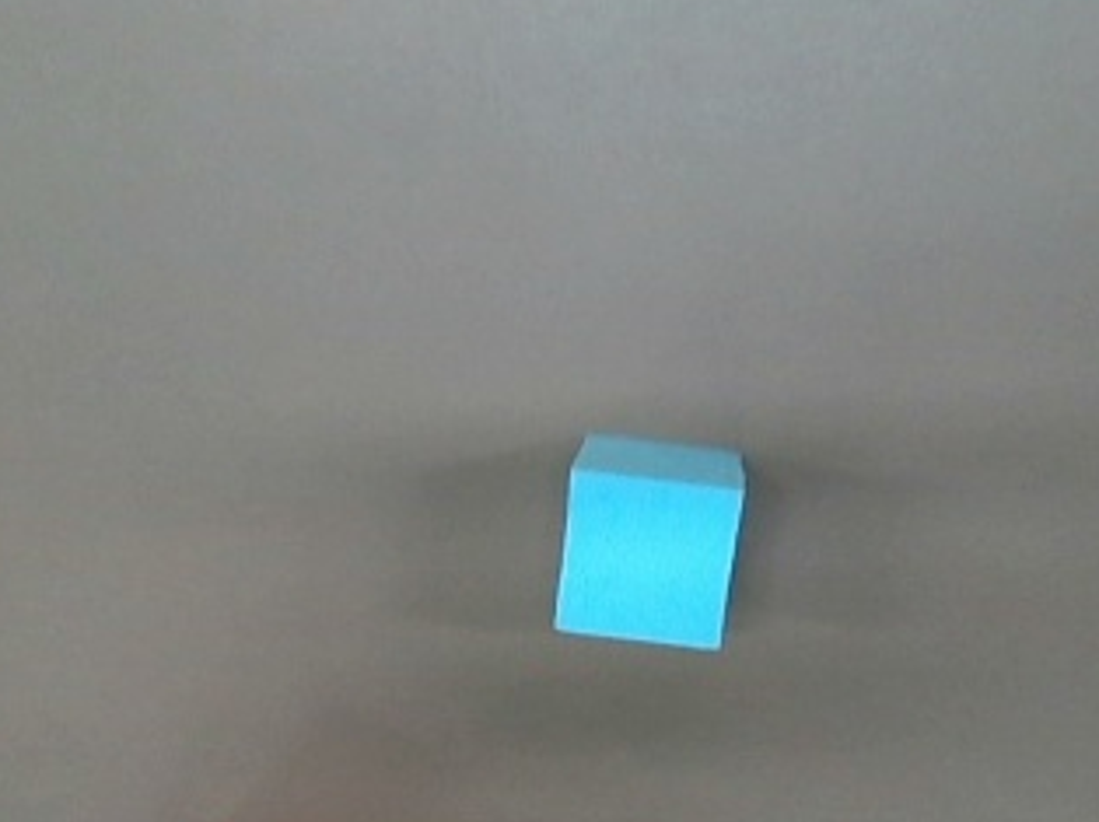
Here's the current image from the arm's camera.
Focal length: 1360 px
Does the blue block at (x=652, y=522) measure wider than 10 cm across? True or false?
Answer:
false
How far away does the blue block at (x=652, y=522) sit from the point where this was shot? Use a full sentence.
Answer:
Measured from the camera, the blue block at (x=652, y=522) is 45.7 cm away.
